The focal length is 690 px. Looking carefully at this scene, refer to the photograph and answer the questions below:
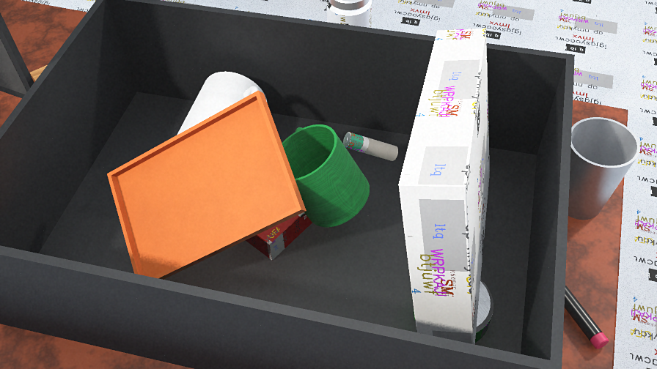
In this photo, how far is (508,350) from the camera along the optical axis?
0.748 metres

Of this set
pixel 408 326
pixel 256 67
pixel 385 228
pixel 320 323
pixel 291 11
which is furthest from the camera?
pixel 291 11

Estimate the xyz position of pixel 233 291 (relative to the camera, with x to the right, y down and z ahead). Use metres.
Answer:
(-0.111, 0.125, 0.805)

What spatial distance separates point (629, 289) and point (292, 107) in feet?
3.064

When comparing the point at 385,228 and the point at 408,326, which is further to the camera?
the point at 385,228

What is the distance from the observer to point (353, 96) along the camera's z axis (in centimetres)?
92.4

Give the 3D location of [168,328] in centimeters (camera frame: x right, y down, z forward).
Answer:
(-15.8, 14.2, 68.2)

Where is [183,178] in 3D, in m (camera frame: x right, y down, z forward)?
(-0.166, -0.007, 0.792)

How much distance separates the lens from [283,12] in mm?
2142

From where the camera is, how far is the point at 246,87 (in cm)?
90.3

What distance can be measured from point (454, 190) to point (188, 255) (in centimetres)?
34.4

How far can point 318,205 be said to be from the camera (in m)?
0.767

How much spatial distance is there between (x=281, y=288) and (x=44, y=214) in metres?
0.309

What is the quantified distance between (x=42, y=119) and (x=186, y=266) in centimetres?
24.8

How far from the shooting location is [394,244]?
33.09 inches

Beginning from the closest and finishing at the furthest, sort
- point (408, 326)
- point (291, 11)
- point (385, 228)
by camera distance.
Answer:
point (408, 326) → point (385, 228) → point (291, 11)

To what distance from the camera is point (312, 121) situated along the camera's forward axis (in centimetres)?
97.7

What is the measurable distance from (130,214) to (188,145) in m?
0.109

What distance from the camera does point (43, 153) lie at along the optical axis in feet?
2.701

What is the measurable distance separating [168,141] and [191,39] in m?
0.188

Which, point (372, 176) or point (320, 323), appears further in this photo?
point (372, 176)

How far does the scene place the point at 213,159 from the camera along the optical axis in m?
0.781
